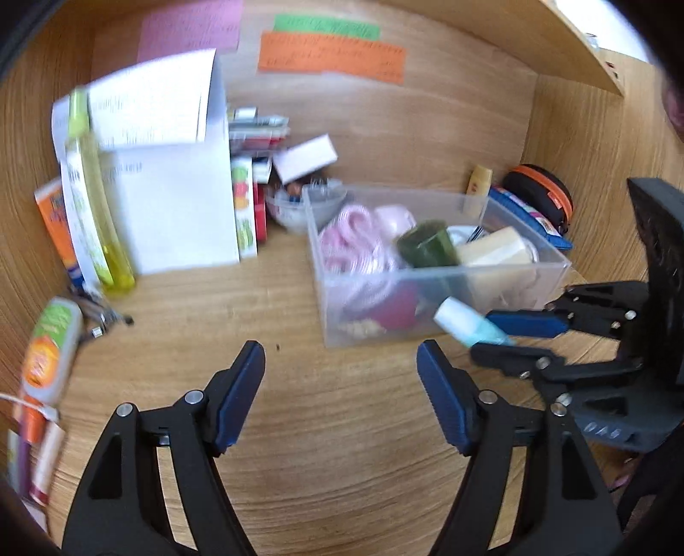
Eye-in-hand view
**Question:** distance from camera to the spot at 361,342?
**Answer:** 19.8 centimetres.

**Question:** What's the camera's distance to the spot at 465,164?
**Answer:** 42.0 centimetres.

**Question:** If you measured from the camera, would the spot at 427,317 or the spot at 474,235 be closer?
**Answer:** The spot at 427,317.

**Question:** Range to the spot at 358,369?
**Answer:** 18.5 centimetres.

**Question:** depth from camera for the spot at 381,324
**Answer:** 18.8 centimetres.

